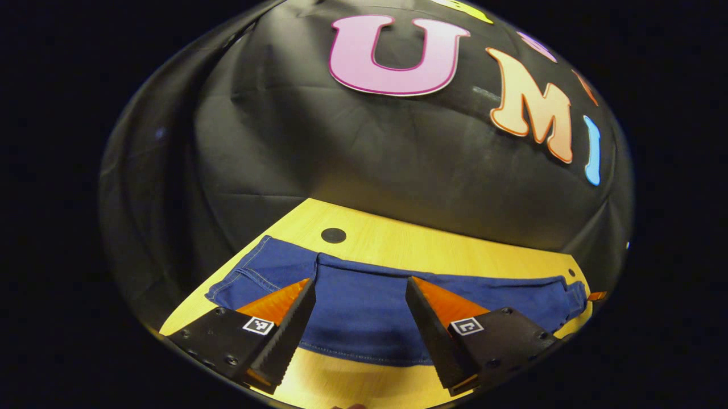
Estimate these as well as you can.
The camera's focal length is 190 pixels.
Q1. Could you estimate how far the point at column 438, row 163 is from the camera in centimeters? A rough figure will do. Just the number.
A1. 33

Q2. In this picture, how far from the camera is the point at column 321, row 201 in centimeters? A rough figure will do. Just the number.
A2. 48

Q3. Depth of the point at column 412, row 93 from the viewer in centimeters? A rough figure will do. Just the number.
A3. 27

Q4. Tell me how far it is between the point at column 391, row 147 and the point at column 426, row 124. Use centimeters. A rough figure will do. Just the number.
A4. 9

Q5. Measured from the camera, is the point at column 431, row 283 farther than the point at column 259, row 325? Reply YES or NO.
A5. YES

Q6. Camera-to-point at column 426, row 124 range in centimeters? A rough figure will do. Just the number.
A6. 30

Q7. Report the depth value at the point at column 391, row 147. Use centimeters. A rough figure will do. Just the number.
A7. 34

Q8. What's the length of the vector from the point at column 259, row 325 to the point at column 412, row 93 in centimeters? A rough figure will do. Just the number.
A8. 40

